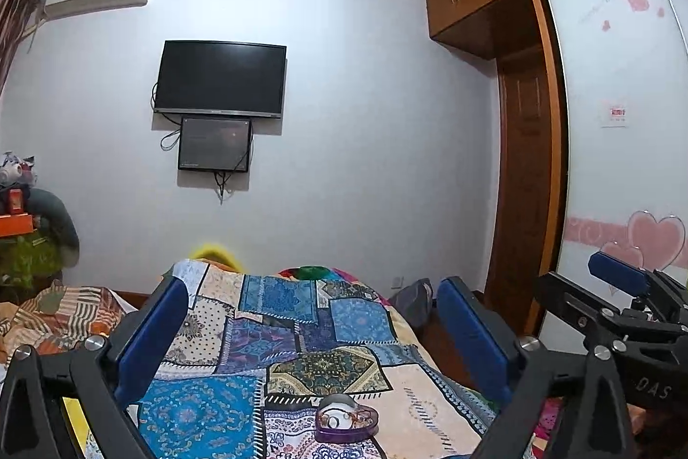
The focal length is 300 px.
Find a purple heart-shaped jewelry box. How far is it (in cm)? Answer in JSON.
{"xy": [347, 419], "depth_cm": 37.1}
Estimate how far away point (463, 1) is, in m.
1.487
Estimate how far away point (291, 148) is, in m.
1.731
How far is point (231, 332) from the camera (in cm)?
76.0
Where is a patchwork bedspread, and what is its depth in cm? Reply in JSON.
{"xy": [215, 417], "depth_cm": 37.2}
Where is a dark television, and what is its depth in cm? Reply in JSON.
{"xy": [221, 80], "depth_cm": 153.3}
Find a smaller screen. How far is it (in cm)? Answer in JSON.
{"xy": [215, 144], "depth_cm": 154.8}
